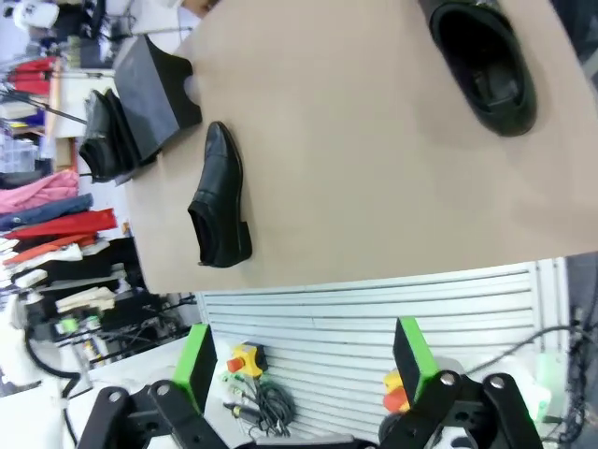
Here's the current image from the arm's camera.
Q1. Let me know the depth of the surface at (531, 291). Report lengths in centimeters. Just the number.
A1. 43.1

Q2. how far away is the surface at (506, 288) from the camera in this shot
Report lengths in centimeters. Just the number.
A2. 45.8

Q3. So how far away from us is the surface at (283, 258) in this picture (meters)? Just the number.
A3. 0.588

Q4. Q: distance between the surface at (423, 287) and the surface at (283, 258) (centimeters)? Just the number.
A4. 25.0

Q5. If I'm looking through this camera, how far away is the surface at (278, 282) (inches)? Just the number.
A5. 23.8

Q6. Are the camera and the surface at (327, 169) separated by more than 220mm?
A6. Yes.

